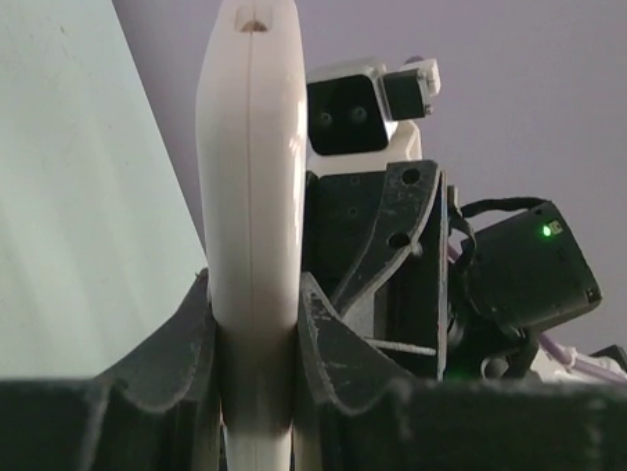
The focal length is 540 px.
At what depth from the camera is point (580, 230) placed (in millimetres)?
779

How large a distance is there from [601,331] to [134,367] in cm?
83.4

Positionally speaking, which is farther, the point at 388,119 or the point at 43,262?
the point at 43,262

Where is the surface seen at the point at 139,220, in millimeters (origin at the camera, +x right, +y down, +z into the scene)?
(-214, -18, 647)

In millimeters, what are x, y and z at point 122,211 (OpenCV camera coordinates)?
(-223, -28, 614)

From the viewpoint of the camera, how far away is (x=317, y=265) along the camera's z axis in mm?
248

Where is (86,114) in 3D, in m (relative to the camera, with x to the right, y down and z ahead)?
(-0.267, -0.142, 0.606)

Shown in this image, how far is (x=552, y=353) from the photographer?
414mm

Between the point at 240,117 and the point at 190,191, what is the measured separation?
31.01 inches

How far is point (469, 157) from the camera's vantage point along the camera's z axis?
31.09 inches

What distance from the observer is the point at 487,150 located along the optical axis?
2.574ft

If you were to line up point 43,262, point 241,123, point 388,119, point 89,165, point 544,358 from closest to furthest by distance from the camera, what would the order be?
point 241,123 → point 388,119 → point 544,358 → point 43,262 → point 89,165

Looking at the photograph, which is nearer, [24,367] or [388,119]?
[388,119]

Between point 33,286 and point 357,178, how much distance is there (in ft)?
1.062

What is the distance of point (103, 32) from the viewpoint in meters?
0.715

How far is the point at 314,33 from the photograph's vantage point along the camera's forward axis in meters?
0.799

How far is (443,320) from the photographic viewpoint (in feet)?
0.737

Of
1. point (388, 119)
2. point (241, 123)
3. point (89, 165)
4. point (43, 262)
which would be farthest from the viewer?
point (89, 165)

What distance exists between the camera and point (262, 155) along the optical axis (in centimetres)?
8.4

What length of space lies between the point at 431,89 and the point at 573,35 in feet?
1.953

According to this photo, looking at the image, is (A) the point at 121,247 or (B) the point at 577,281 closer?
(B) the point at 577,281
